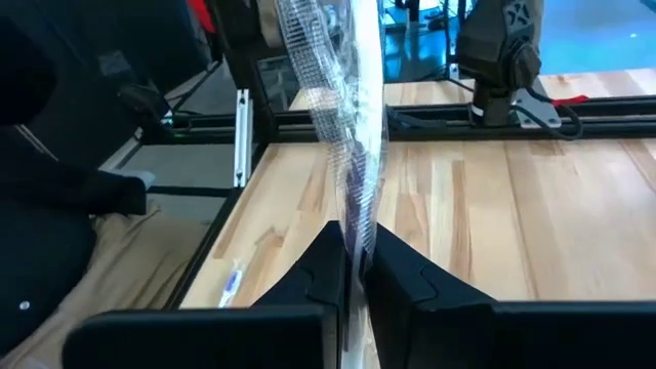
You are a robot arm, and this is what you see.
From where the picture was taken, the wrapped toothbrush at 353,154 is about 9.0 cm away.
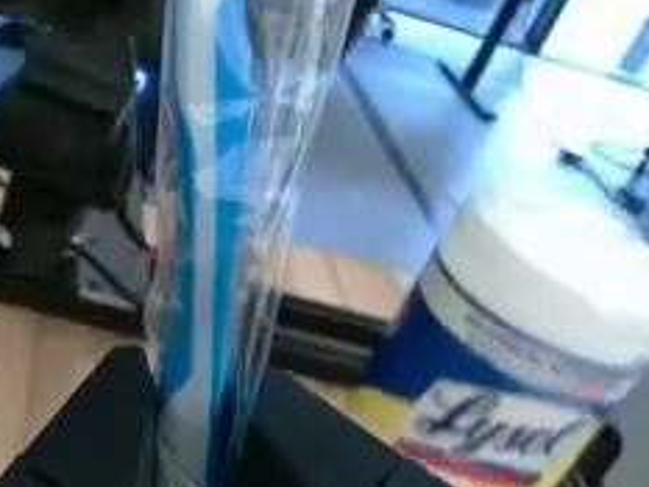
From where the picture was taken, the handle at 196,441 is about 9.2 cm away.
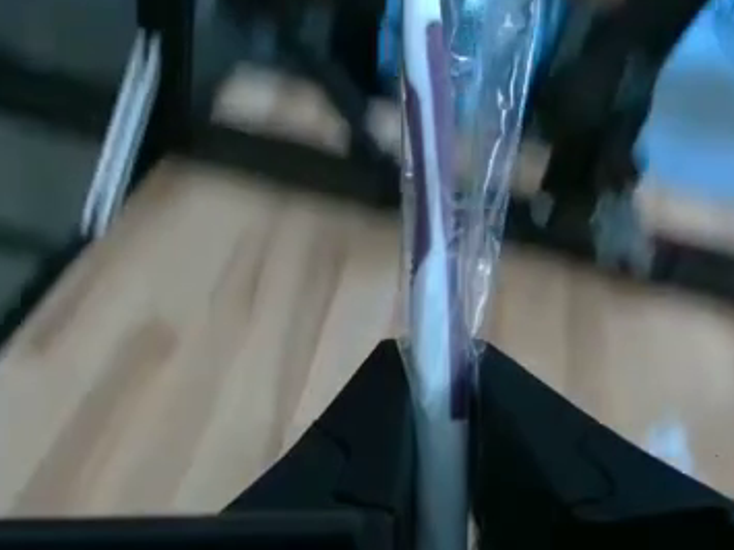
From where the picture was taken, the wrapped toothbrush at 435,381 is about 9.2 cm away.
